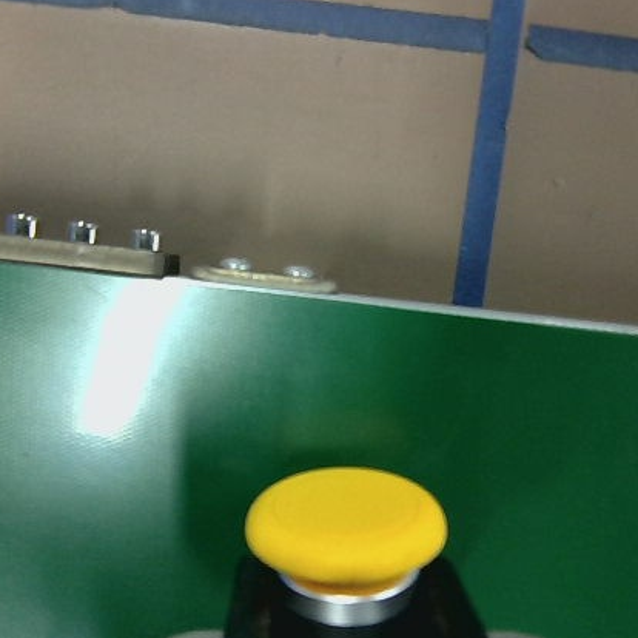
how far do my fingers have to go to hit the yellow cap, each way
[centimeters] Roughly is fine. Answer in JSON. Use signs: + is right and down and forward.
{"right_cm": 0, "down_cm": -2, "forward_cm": -1}
